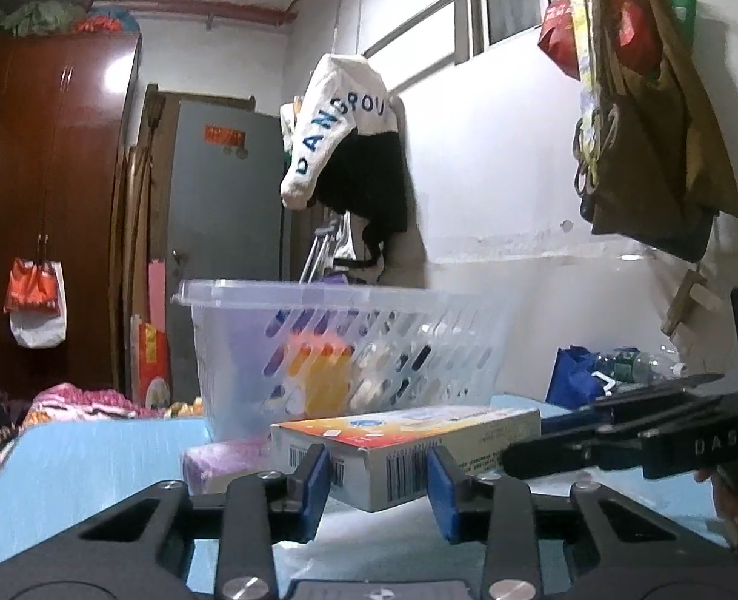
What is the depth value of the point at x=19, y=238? 184.2 cm
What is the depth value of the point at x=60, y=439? 30.2 cm
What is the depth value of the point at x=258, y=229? 283.4 cm
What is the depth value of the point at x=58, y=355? 196.8 cm
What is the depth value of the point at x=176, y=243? 256.0 cm
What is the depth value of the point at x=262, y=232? 284.8 cm
